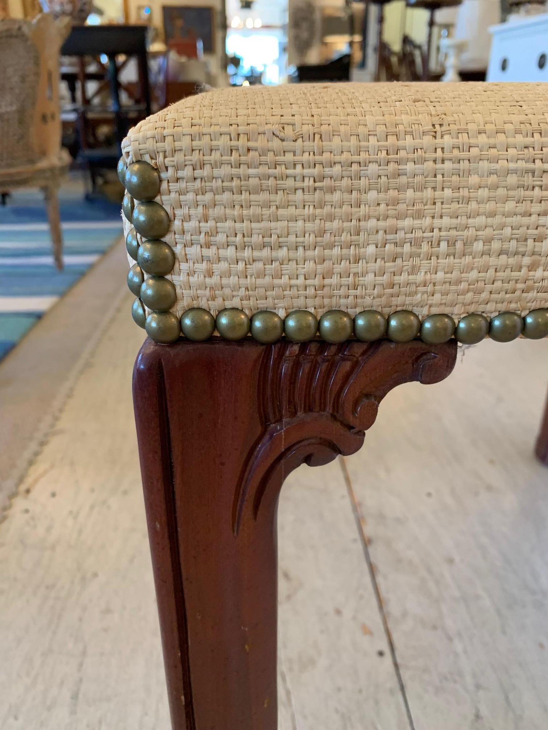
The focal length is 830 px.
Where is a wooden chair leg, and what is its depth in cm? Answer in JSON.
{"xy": [54, 223], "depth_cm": 317.1}
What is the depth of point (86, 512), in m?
2.094
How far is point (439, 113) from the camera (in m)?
1.537
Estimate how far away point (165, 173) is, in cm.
152.2
